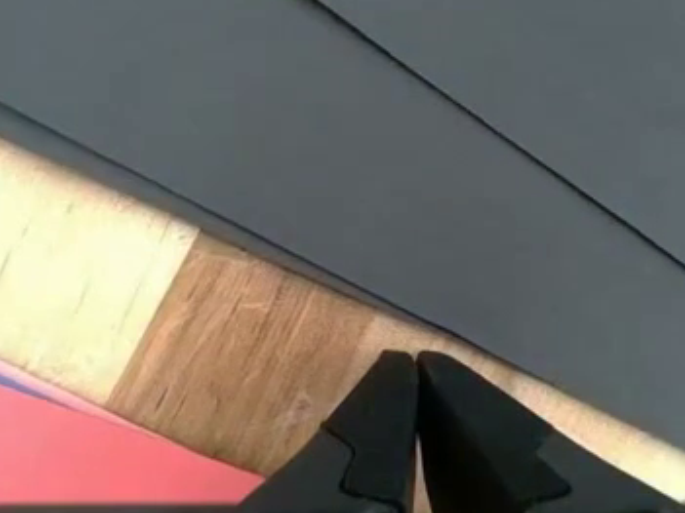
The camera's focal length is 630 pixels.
Checking: how far is the surface at [522, 213] from my camera right now?
A: 0.046 metres B: 0.100 metres
=> B
Please give distance of the surface at [321, 160] from the surface at [522, 213].
A: 0.093 metres B: 0.156 metres C: 0.055 metres D: 0.033 metres
=> D
distance camera the surface at [668, 139]
A: 0.102 metres B: 0.157 metres
=> A
Camera-to-surface at [547, 279] range?
A: 0.100 metres B: 0.063 metres
=> A
Checking: how far is the surface at [321, 160] from my camera right now?
A: 0.097 metres B: 0.200 metres
=> A
